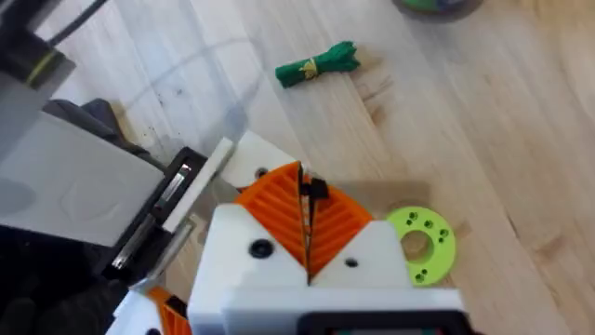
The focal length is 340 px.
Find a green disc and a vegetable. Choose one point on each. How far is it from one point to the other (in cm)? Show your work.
Green disc: at (420, 244), depth ≈ 39.7 cm
Vegetable: at (317, 64), depth ≈ 40.0 cm
Difference across the image ≈ 24.2 cm
Depth difference = 40.0 - 39.7 = 0.3 cm
Straight-line distance = √(difference across the image² + depth difference²) = √(24.2² + 0.3²) = 24.2 cm
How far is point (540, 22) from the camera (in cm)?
41.1
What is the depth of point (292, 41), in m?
0.425
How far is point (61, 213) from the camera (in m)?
0.182
